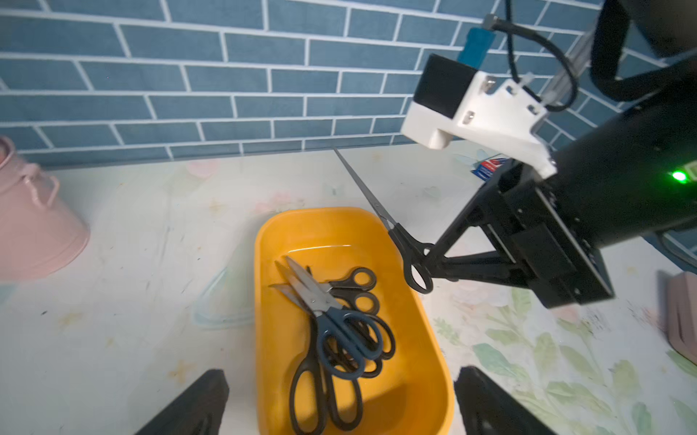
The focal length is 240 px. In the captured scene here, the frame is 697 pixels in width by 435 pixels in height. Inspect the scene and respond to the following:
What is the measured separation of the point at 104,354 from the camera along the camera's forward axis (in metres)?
0.242

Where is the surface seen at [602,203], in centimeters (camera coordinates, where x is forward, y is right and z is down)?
(10.1, 10.8, -1.1)

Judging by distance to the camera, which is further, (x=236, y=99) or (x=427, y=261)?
(x=236, y=99)

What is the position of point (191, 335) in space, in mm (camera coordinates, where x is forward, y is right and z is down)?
(263, -162, 105)

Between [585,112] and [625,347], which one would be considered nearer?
[625,347]

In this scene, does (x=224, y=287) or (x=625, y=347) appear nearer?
(x=224, y=287)

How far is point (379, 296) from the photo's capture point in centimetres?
32.0

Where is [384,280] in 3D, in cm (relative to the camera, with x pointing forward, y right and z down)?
(31.7, 5.5, 6.1)

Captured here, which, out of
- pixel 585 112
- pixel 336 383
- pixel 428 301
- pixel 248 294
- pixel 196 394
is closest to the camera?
pixel 196 394

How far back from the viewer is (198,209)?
1.203 ft

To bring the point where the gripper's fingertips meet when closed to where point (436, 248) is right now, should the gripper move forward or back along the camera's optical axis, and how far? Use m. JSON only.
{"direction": "forward", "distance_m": 0.078}

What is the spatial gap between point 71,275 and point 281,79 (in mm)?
385

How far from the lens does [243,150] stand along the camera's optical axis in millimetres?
487

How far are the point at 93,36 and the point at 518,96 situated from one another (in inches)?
19.02

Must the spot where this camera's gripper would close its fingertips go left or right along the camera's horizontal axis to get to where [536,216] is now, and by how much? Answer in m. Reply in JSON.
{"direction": "right", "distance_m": 0.089}

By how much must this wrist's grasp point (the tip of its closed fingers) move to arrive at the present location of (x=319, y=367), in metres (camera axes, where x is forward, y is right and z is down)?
(0.160, -0.023, 0.083)

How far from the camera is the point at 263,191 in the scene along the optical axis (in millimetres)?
409

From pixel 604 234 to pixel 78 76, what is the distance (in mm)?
566

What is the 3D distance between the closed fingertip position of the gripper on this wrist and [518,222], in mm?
105

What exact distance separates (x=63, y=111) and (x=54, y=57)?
2.81 inches

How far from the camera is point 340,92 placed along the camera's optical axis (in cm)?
46.4

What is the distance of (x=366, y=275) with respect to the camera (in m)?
0.336

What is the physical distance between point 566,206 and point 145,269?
15.55 inches

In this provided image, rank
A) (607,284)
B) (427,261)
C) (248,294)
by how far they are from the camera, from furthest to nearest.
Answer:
1. (248,294)
2. (427,261)
3. (607,284)

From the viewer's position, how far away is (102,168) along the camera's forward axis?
0.391 metres

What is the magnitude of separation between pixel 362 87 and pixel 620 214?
455mm

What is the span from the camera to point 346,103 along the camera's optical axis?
0.484 m
